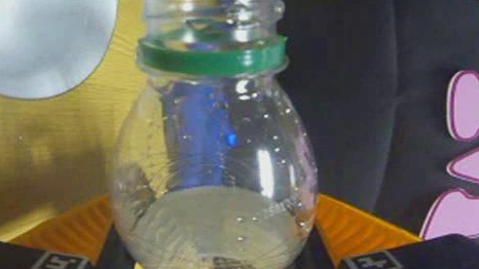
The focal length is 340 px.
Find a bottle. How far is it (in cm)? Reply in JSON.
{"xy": [214, 167], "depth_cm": 8.4}
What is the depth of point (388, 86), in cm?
46.6
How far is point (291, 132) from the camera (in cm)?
9.1
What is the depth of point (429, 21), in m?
0.445
